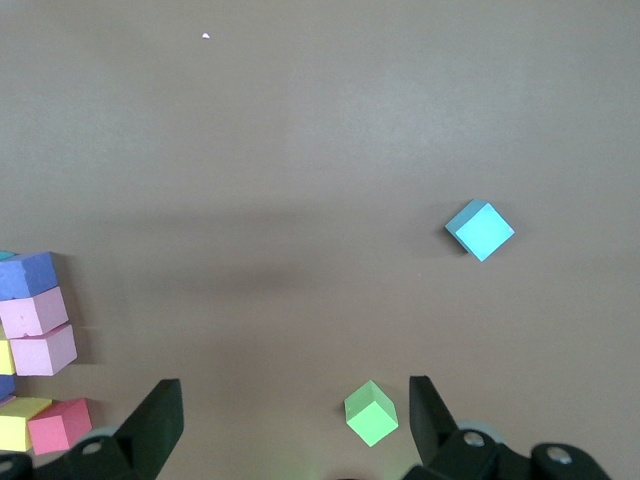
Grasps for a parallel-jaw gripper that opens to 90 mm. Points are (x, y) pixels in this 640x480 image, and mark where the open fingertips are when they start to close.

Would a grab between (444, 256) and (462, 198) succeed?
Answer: No

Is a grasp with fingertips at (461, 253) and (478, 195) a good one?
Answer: Yes

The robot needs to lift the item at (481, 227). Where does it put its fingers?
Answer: [[455, 248], [498, 209]]

